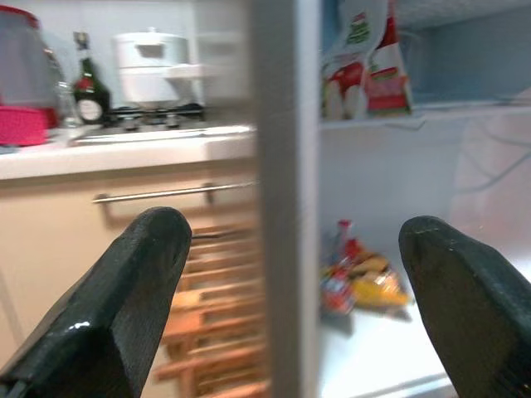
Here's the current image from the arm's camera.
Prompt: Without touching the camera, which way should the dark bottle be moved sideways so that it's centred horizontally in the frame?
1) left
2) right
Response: 2

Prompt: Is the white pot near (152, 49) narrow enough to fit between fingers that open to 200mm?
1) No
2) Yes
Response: 2

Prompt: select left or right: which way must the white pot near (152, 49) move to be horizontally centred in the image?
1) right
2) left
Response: 1

